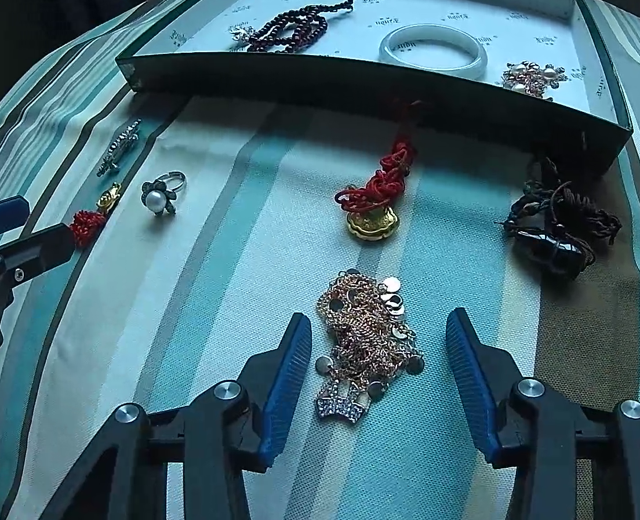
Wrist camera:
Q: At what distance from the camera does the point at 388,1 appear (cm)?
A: Approx. 24.2 centimeters
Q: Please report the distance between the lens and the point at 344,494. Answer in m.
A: Approx. 0.102 meters
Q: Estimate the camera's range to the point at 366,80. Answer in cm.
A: Approx. 15.2 centimeters
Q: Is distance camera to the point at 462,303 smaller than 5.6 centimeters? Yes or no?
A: No
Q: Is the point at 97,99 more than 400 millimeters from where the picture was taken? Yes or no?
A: No
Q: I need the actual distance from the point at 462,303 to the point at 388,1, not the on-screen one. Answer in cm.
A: Approx. 26.4 centimeters
